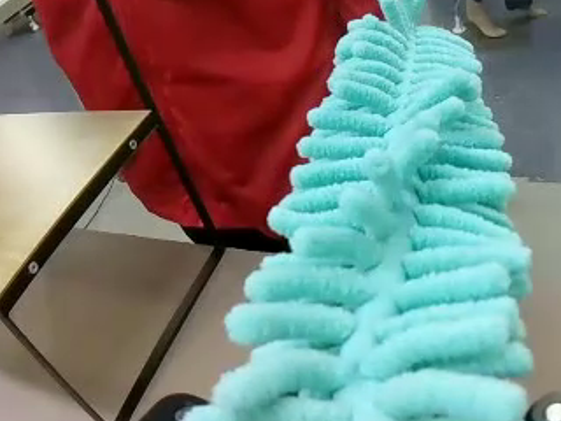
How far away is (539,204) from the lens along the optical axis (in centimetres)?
167.1

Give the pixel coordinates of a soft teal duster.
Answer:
(393,279)

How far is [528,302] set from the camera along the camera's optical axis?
0.44m

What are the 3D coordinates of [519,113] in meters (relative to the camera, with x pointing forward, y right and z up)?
(1.998, 0.801, 0.323)

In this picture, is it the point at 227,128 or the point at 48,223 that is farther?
the point at 227,128

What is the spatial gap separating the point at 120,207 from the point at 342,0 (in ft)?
6.13

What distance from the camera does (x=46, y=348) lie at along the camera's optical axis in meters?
0.57

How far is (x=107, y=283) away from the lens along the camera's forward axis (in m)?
0.61

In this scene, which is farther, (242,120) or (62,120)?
(242,120)

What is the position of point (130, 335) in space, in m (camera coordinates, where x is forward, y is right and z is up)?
(0.549, -0.135, -0.112)

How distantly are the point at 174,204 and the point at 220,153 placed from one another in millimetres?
169

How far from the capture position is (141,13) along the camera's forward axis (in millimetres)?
604

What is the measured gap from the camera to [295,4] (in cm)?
60.5

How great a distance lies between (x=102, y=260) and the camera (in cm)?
64.2

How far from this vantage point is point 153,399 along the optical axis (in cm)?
48.5

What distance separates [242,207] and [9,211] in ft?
1.09

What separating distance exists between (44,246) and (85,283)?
227mm

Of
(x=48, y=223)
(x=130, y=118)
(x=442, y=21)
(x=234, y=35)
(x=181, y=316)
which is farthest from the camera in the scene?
(x=442, y=21)
